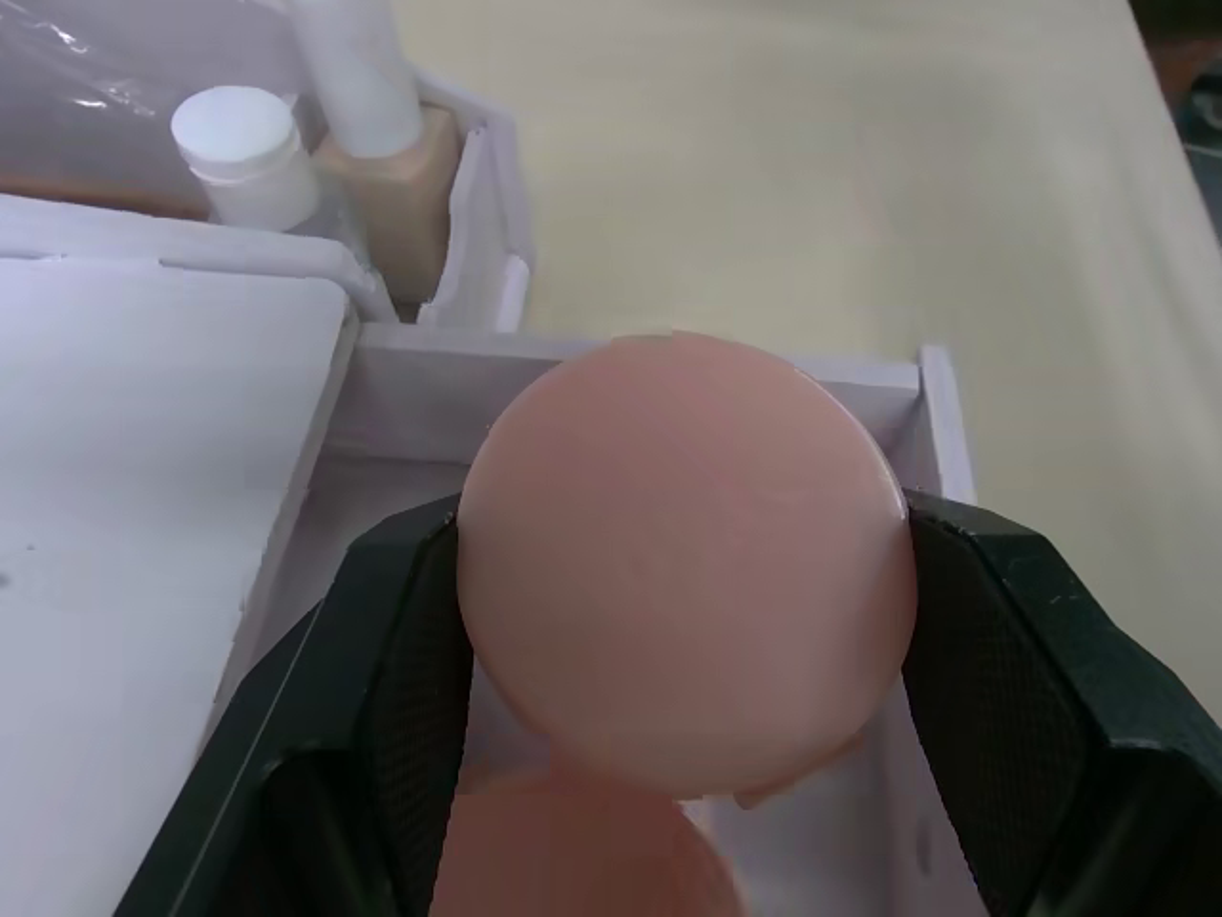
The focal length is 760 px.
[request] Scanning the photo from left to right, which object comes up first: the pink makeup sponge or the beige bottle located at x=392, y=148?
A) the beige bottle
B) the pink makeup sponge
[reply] A
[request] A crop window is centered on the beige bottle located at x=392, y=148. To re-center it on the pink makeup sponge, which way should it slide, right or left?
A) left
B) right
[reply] B
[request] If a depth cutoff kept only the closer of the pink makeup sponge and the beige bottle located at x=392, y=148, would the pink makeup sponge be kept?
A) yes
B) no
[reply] A
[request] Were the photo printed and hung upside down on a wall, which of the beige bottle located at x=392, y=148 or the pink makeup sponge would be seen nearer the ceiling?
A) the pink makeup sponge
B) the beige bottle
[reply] A
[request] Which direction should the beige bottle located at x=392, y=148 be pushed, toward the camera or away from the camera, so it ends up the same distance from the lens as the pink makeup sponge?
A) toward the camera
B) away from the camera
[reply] A
